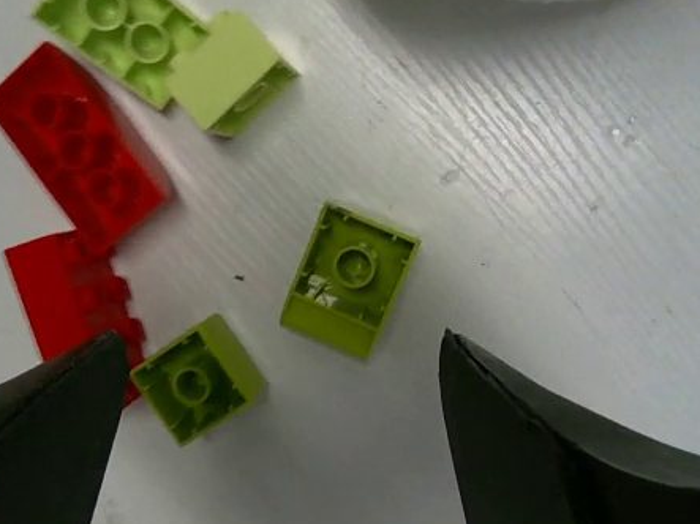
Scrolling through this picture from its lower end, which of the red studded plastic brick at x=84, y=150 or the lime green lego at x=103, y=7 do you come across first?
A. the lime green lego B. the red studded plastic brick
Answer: B
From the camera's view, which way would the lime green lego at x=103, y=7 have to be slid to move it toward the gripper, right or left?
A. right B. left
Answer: A
